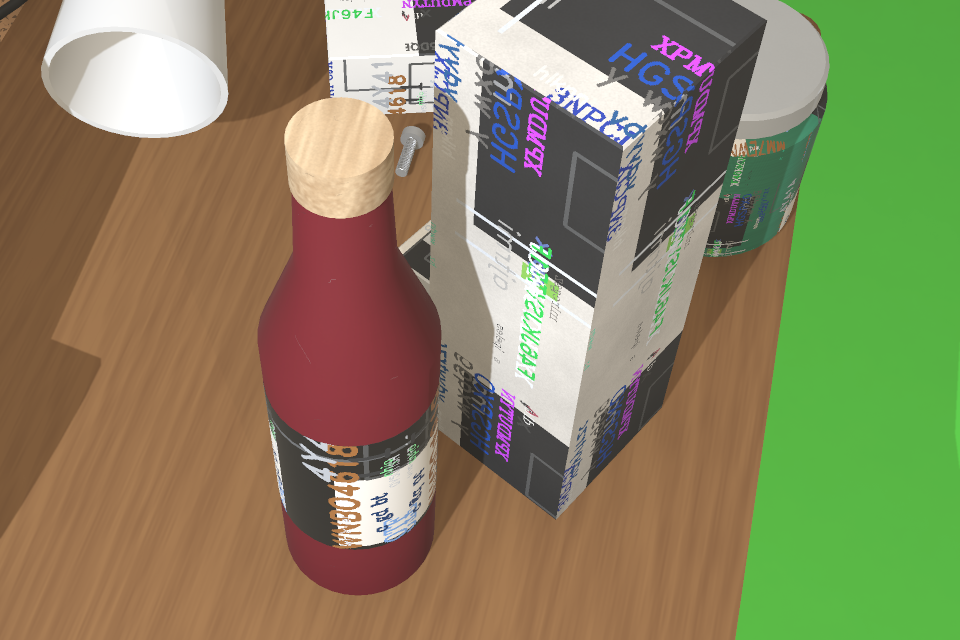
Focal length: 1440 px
1. At what distance from the camera does the bottle @ [350, 361] appear? Tell me briefly.
Along the camera's viewing axis, the bottle @ [350, 361] is 44.3 cm out.
2. camera distance: the box @ [574, 218] less than the bolt @ [410, 144]?
yes
3. Say the depth of the surface at [477, 327]. Tell me briefly.
The distance from the camera to the surface at [477, 327] is 53.0 cm.
